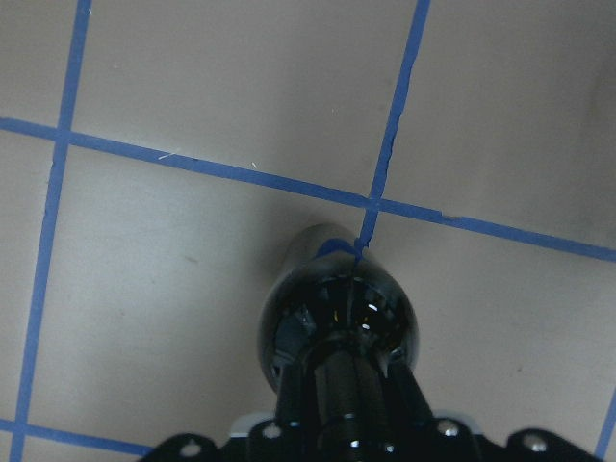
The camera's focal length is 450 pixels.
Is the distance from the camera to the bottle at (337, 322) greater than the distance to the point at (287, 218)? no
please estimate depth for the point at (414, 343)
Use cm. 20.3cm
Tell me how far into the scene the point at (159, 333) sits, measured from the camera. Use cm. 35.7cm
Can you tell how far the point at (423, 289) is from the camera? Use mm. 360mm
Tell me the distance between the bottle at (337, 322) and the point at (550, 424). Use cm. 30.6cm
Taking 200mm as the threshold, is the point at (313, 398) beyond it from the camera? no
